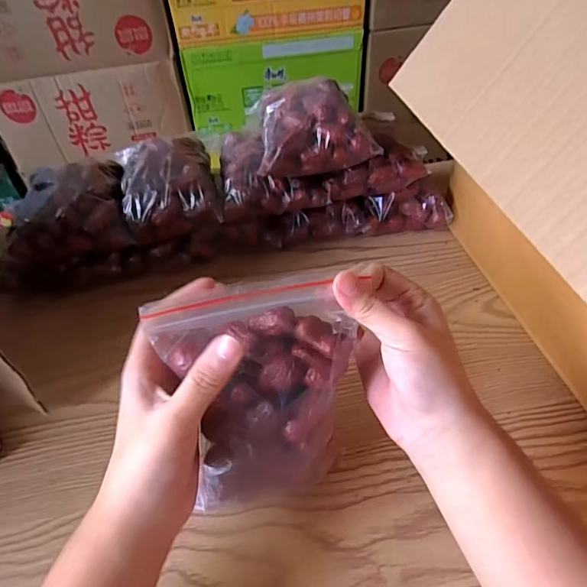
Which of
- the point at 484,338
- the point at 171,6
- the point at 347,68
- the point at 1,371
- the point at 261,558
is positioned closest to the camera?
the point at 261,558

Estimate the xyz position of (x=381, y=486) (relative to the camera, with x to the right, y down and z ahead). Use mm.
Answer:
(68, 148, 339)

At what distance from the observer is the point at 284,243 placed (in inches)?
21.29

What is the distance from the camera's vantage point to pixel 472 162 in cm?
34.1

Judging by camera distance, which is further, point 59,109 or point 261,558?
point 59,109

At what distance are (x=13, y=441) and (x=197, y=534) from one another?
187mm

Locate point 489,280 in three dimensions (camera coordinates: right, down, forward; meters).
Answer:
(0.220, -0.014, 0.496)

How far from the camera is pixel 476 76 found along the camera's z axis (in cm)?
36.3

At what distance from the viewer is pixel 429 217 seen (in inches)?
21.34

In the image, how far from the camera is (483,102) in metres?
0.35

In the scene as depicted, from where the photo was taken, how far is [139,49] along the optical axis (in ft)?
3.01

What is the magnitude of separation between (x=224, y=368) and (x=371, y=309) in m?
0.09

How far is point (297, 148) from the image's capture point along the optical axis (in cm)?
44.6

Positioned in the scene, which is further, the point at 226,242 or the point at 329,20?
the point at 329,20

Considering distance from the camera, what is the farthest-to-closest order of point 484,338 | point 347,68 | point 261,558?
point 347,68 → point 484,338 → point 261,558

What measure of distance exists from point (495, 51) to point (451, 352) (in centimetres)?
25.3

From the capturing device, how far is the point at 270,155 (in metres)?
0.45

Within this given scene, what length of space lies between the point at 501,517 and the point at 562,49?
301mm

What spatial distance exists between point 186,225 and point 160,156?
0.09 m

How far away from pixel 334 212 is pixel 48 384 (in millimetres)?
357

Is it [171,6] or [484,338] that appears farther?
[171,6]

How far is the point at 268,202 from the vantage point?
1.605ft

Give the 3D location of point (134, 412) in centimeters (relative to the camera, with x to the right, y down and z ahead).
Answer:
(-8.9, 6.6, 24.7)
